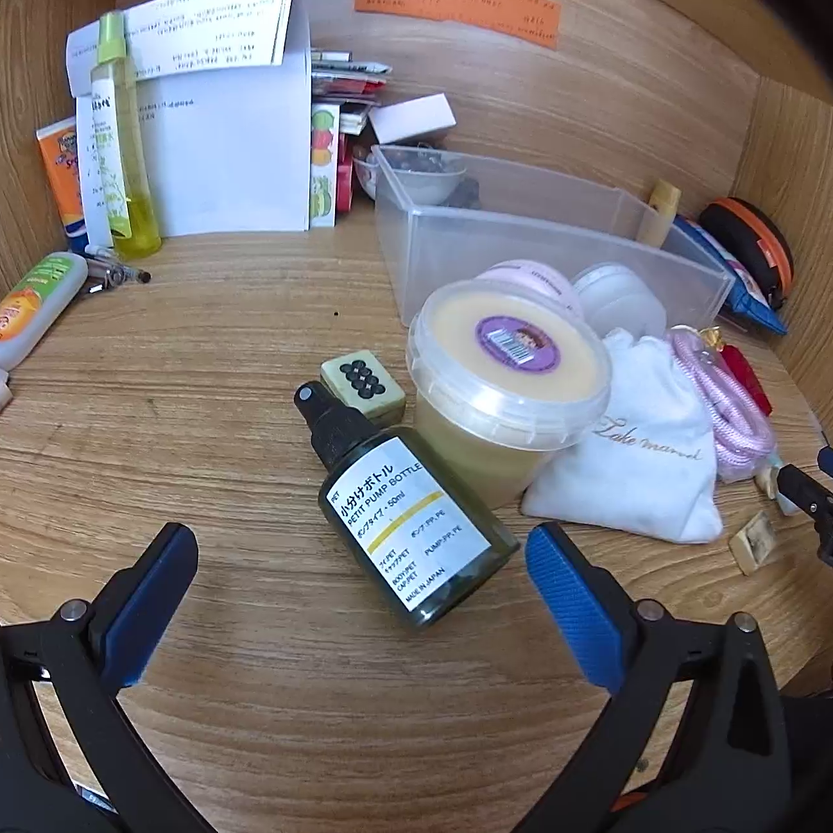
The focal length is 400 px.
With only the camera's flash as light, would the yellow spray bottle at pixel (129, 159) receive more flash light than the dark green spray bottle at pixel (411, 521)?
Options: no | yes
Answer:
no
First claim: the yellow spray bottle at pixel (129, 159) is closer to the camera than the dark green spray bottle at pixel (411, 521). Second claim: the dark green spray bottle at pixel (411, 521) is closer to the camera than the yellow spray bottle at pixel (129, 159). Which should be accepted, the first claim or the second claim?
Options: the second claim | the first claim
Answer:
the second claim
Would the yellow spray bottle at pixel (129, 159) be right of centre in a horizontally flipped copy of this image?
Options: yes | no
Answer:
yes
Is the pixel column number of the yellow spray bottle at pixel (129, 159) higher than that of the image's centre column?
Options: yes | no
Answer:
no
